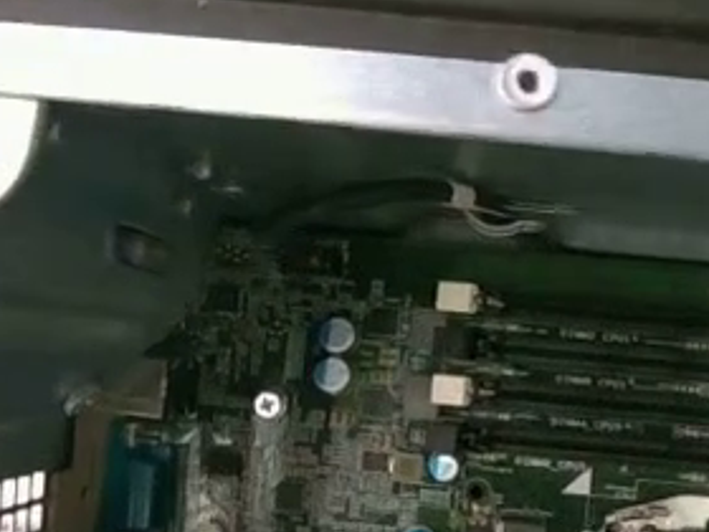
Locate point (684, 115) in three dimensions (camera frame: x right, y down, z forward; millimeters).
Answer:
(28, -13, 83)

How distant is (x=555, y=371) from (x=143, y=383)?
0.090 meters

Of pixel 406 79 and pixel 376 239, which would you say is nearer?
pixel 406 79

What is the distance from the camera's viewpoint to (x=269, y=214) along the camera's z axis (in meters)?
0.200

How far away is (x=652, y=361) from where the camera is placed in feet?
0.736

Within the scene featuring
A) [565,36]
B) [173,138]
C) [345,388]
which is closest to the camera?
[565,36]

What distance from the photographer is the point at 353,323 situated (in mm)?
233

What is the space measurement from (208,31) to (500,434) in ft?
0.514

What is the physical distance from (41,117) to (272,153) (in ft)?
0.247

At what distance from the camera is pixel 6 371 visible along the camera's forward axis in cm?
13.9

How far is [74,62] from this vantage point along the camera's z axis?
0.295 feet

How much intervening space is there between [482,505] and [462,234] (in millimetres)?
62

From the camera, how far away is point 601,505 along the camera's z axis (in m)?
0.224

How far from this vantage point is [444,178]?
0.590 feet

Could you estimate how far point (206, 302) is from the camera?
23.9 centimetres

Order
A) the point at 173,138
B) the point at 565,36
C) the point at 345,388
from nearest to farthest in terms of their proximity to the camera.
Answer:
the point at 565,36 → the point at 173,138 → the point at 345,388

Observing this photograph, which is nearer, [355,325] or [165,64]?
[165,64]

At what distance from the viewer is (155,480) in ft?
0.762

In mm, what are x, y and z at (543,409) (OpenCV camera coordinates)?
(43, 33, 226)

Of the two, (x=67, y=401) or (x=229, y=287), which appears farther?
(x=229, y=287)

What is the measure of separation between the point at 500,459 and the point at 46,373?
0.364 ft

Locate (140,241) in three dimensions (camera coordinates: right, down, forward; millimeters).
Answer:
(-32, -3, 155)

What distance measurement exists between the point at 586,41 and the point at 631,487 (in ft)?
0.528
